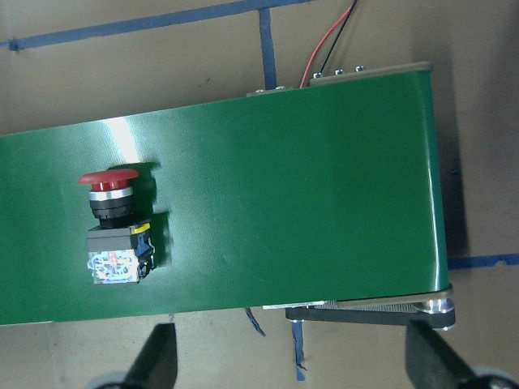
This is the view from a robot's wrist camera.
[INFO] the red-capped button overall length: 36 millimetres
[INFO] camera depth of the red-capped button: 265 millimetres
